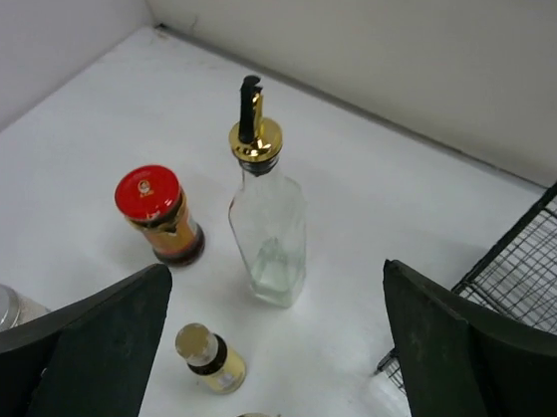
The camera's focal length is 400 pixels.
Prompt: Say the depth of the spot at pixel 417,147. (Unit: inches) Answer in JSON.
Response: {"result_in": 23}

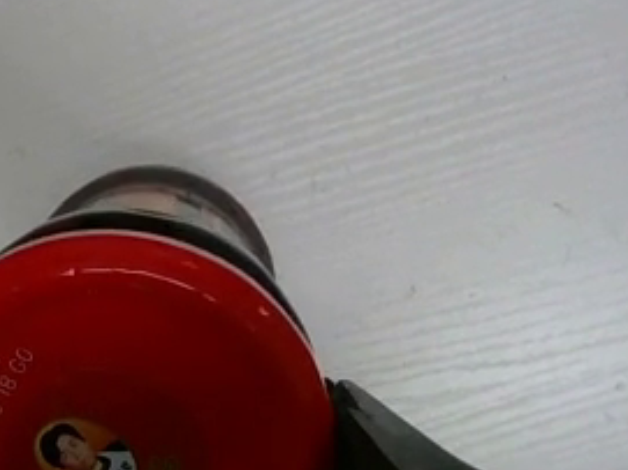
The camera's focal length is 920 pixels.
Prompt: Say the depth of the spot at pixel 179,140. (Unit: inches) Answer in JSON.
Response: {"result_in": 10}

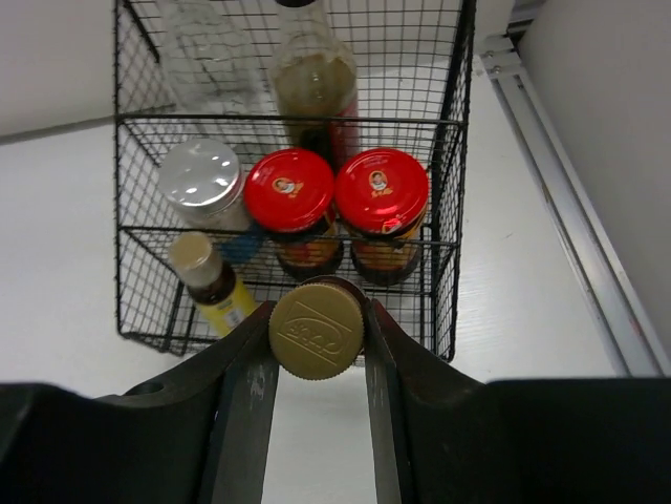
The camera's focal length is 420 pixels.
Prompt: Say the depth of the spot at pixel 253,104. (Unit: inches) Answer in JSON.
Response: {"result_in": 12}

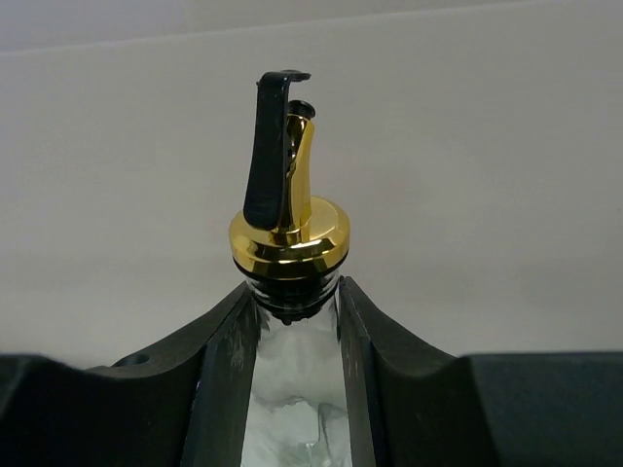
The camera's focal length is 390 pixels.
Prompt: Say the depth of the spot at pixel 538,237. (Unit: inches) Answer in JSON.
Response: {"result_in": 16}

